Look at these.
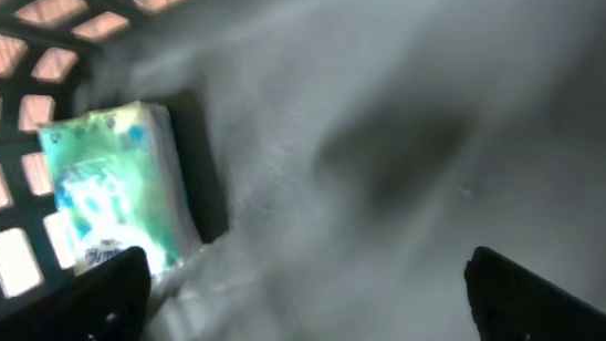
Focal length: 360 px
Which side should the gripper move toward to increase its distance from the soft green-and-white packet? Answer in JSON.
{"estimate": "right"}
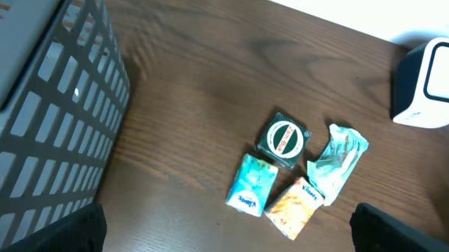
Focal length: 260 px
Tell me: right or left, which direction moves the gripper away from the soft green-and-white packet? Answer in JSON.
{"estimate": "left"}
